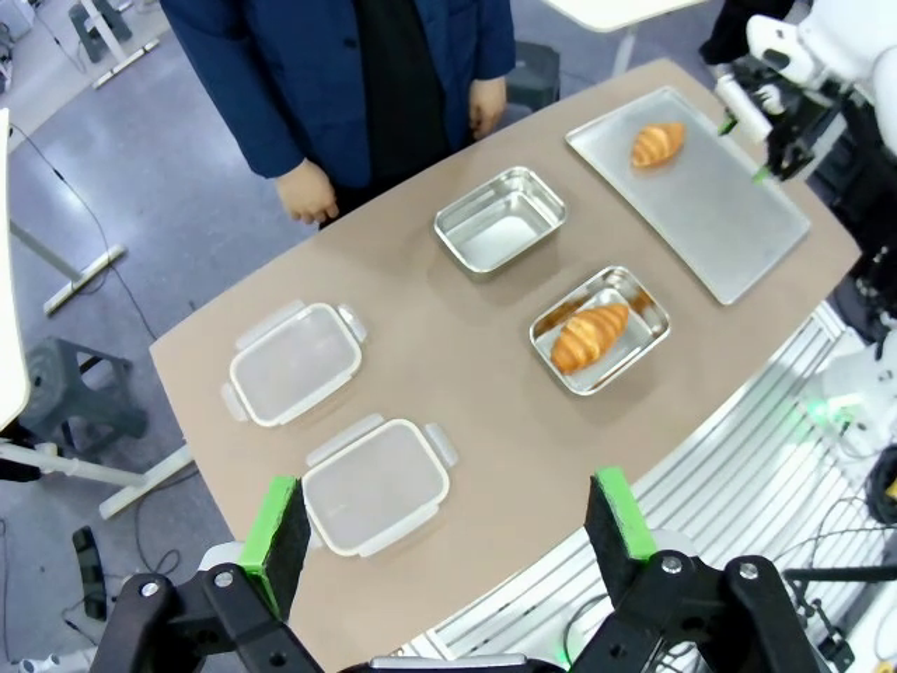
**Question:** If someone subtracted the length of the tray at pixel (730, 227) from the length of the croissant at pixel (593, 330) and got a negative number, did they make an error?
(A) no
(B) yes
**Answer:** (A)

**Question:** Which would you need a bigger bag to carry, the croissant or the tray at pixel (730, 227)?
(A) the croissant
(B) the tray
**Answer:** (B)

**Question:** If the robot kept only the right half of the image, would the tray at pixel (730, 227) still be visible?
(A) no
(B) yes
**Answer:** (B)

